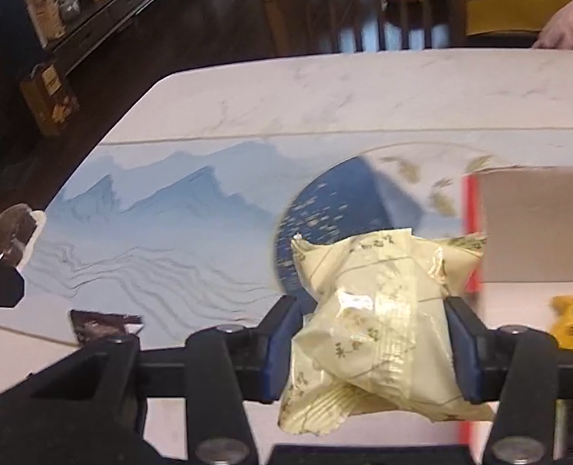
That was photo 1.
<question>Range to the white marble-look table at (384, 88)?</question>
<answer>0.578 m</answer>
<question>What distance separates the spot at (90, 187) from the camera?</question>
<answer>0.575 m</answer>
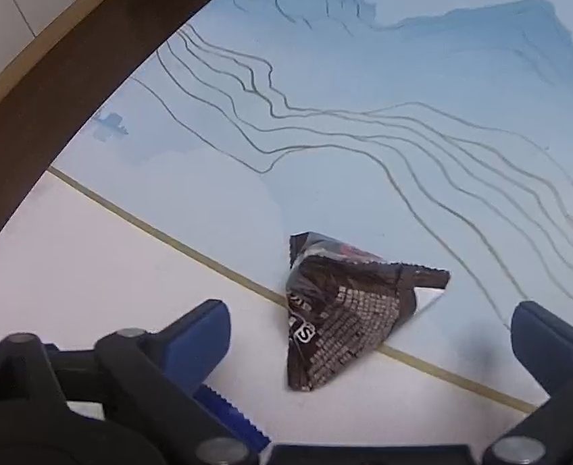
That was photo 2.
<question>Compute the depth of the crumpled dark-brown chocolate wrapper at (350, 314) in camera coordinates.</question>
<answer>0.160 m</answer>
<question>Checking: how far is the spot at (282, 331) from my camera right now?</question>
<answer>0.192 m</answer>
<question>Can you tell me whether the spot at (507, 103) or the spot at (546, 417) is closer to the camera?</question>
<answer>The spot at (546, 417)</answer>
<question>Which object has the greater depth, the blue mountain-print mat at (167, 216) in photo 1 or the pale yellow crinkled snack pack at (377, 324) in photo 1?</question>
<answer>The blue mountain-print mat</answer>
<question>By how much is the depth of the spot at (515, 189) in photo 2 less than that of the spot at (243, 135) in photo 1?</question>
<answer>0.371 m</answer>
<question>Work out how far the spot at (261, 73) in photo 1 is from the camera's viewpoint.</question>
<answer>0.673 m</answer>
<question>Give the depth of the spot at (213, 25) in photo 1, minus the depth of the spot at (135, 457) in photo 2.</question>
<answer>2.824 m</answer>
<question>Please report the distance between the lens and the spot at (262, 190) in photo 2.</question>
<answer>0.228 m</answer>
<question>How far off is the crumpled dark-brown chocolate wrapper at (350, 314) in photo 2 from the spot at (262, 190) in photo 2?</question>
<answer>0.087 m</answer>
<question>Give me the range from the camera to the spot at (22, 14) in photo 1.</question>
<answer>2.060 m</answer>
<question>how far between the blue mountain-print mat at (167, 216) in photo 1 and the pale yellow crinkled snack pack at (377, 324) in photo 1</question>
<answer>0.406 m</answer>
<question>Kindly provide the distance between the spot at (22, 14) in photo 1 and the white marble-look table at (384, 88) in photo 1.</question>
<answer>2.238 m</answer>
